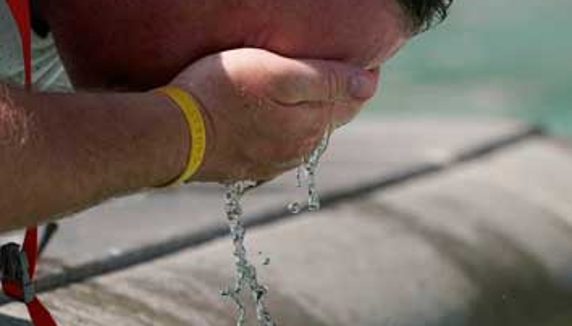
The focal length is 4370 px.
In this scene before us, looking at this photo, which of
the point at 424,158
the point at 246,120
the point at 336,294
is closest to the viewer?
the point at 246,120

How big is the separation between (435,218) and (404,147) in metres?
1.92

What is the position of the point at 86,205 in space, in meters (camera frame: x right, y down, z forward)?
(-0.28, 0.06, 6.12)

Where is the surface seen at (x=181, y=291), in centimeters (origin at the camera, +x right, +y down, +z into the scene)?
(-22, 27, 921)

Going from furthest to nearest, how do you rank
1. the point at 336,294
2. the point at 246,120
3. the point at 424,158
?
1. the point at 424,158
2. the point at 336,294
3. the point at 246,120

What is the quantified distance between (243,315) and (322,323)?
0.77 metres

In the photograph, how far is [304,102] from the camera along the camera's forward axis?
21.2 ft

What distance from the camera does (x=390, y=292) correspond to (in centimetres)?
1042

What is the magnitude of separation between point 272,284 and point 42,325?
2.94m

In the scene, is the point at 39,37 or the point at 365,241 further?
the point at 365,241

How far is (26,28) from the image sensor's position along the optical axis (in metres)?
6.27

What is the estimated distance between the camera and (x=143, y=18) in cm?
656

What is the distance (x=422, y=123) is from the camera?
49.1ft

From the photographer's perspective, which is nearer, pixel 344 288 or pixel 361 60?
pixel 361 60

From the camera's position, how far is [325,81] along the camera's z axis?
6.48m

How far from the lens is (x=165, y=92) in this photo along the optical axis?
20.6ft

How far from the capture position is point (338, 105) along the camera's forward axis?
21.6 ft

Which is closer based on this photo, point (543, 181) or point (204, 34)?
point (204, 34)

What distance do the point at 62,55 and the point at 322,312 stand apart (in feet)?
9.98

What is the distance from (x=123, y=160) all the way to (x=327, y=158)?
7.20m

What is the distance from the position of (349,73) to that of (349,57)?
97 millimetres

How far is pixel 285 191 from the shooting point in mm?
11797

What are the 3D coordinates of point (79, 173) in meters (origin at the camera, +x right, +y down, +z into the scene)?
(-0.28, 0.01, 5.98)
